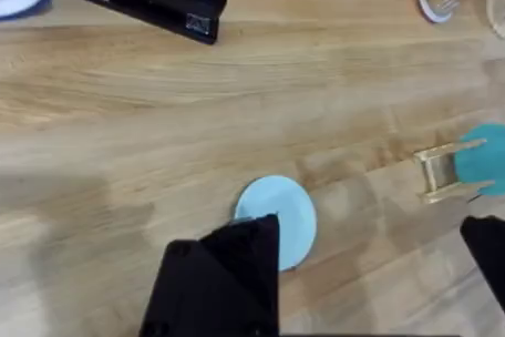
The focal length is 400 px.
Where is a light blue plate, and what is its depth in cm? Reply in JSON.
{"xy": [274, 195], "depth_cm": 49.2}
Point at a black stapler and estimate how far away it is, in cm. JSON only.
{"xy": [183, 11], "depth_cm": 42.0}
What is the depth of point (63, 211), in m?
0.375
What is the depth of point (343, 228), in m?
0.551
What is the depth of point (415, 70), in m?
0.673
